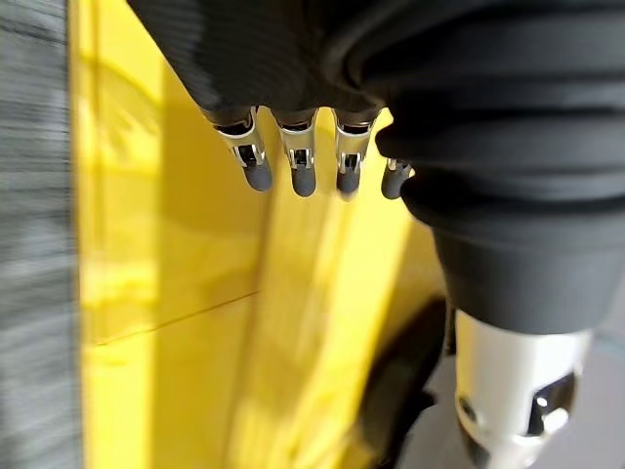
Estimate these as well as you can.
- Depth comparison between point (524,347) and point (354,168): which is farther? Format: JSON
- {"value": "point (354,168)"}
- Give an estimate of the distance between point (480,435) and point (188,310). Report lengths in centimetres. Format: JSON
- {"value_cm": 58.6}
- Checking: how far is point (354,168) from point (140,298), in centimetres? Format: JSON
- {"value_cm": 48.4}
